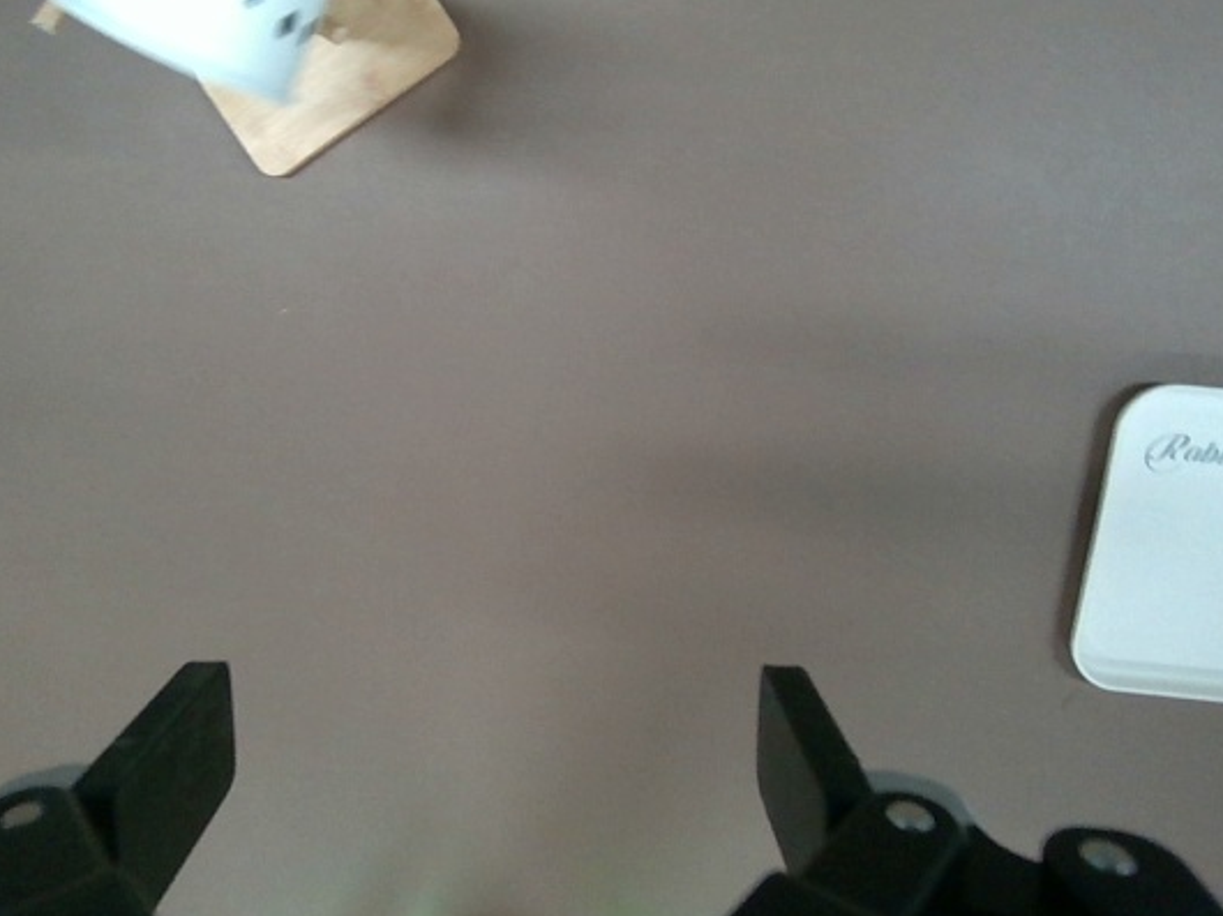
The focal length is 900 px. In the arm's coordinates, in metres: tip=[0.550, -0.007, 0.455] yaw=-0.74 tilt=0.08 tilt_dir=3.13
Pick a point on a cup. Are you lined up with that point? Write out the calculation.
Cup: pixel (224, 3)
Going straight down, the gripper lands at: (576, 374)
Gap right in the image ≈ -0.115 m
Gap up in the image ≈ 0.174 m
Image right, in the arm's axes = (cos(yaw), sin(yaw)) = (cos(-0.74), sin(-0.74)) = (0.738, -0.674)
Image up, in the arm's axes = (-sin(yaw), cos(yaw)) = (0.674, 0.738)
Move = gap right × image right + gap up × image up = -0.115 × (0.738, -0.674) + 0.174 × (0.674, 0.738) = (0.032, 0.206) m
Target = tip + move = (0.550, -0.007) + (0.032, 0.206) = (0.582, 0.199) m
Length of the move = √(0.032² + 0.206²) = 0.208 m
Lined up (within 0.02 m)? 0.208 ≥ 0.02, so no
